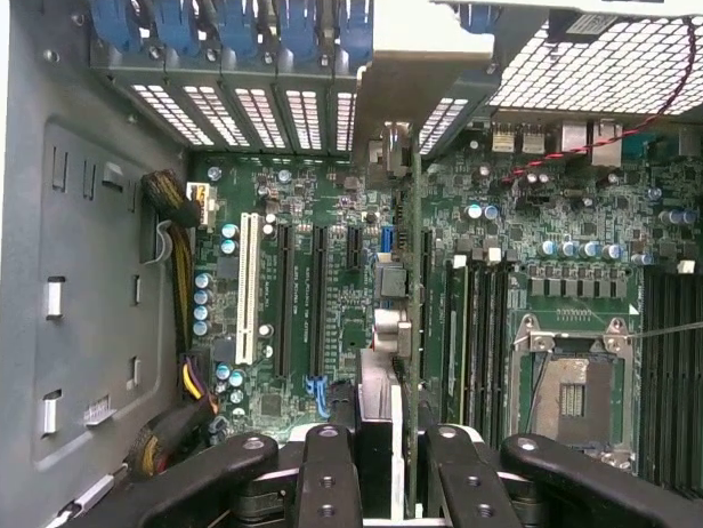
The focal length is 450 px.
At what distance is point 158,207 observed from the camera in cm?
20.2

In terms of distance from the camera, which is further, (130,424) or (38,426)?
(130,424)

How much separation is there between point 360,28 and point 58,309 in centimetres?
13.6

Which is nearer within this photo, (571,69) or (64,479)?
(64,479)

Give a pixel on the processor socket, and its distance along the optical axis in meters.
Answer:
(571, 382), 0.270 meters

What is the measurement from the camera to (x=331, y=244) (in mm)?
270

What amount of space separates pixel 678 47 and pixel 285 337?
0.226 meters

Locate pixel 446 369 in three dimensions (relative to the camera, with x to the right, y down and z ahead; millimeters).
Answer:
(57, 63, 268)

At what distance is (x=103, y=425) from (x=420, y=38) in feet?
0.607

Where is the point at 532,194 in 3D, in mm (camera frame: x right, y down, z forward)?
(111, -42, 274)

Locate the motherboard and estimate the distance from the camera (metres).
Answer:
(331,205), 0.271 metres

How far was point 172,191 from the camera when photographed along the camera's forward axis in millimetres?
201

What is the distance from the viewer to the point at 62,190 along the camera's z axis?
150 millimetres

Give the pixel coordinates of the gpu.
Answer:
[412, 285]

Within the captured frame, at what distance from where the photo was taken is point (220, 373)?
0.258m

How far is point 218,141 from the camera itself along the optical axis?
249mm

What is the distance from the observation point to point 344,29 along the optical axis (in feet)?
0.484

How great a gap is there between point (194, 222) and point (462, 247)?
0.496 ft

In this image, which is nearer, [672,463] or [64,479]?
[64,479]

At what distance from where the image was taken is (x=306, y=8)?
0.464ft
